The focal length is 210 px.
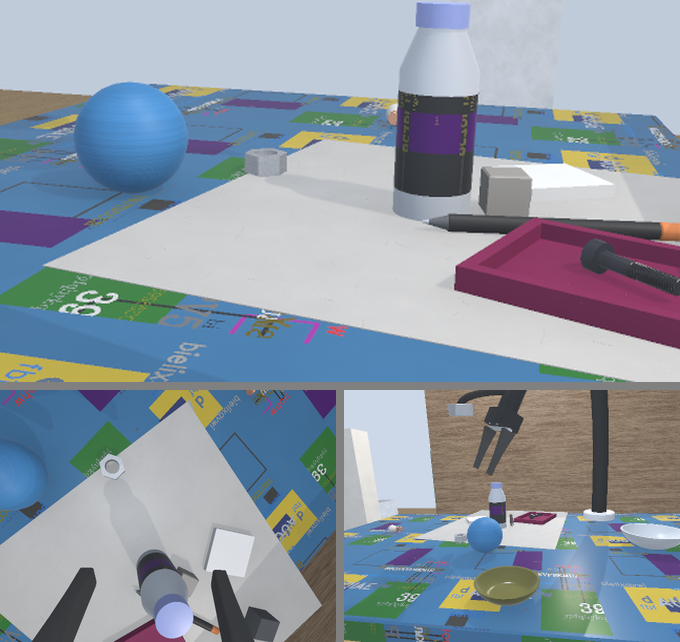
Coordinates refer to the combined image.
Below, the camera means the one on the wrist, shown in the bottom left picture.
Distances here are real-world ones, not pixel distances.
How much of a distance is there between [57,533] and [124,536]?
7.8 centimetres

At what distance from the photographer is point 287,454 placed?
300 millimetres

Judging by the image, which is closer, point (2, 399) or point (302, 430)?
point (2, 399)

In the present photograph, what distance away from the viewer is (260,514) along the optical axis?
11.86 inches

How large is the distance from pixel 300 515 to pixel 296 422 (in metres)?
0.14

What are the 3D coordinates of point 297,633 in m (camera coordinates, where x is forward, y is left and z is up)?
(0.576, -0.358, -0.327)

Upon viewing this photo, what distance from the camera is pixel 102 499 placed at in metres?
0.25

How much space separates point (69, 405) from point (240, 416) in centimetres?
21.3

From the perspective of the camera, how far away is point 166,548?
0.912 ft

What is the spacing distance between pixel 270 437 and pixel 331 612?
53.1cm

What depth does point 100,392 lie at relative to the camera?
0.24 metres

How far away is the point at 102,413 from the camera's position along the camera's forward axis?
0.24 metres

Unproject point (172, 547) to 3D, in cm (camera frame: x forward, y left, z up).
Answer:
(28.0, -0.6, -4.2)

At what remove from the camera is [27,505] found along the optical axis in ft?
0.67

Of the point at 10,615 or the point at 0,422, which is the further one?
the point at 10,615

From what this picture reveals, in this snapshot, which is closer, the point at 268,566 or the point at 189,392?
the point at 189,392

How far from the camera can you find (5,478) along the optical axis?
0.17 m
